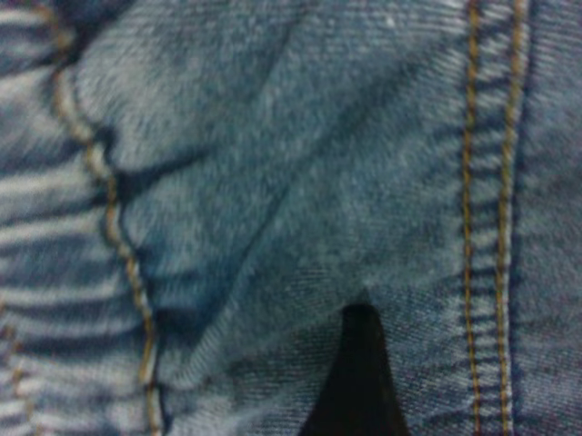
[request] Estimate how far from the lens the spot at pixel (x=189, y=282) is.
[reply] ~4.8 inches
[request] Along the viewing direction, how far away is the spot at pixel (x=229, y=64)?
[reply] ~4.2 inches
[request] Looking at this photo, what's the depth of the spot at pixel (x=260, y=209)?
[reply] ~4.6 inches
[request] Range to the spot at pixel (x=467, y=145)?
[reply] ~4.3 inches
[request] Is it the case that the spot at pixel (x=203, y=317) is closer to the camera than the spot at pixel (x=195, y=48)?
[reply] No
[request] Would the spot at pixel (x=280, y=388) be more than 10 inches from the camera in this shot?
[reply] No
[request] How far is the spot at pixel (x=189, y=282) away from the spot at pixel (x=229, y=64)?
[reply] ~1.9 inches
